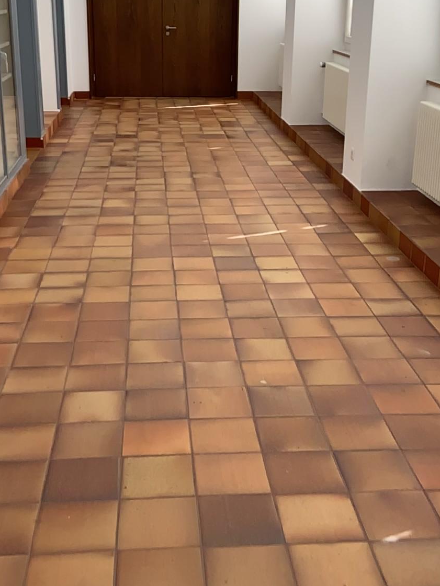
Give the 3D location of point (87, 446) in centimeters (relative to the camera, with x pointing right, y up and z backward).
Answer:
(-47, -55, -300)

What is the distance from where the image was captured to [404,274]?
4772mm

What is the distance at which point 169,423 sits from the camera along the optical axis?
317 cm

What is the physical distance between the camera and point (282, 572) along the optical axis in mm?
2400

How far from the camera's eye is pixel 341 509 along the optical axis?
2.68 m

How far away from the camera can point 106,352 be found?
3.74m

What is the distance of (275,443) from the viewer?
305 cm

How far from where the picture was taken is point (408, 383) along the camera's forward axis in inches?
139

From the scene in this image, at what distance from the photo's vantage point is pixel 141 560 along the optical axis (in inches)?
95.8

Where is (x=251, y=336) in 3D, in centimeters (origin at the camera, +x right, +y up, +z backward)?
(15, -21, -393)

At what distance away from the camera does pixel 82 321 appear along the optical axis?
406 cm

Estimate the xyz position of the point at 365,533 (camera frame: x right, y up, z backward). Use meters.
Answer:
(0.44, -0.72, -2.58)
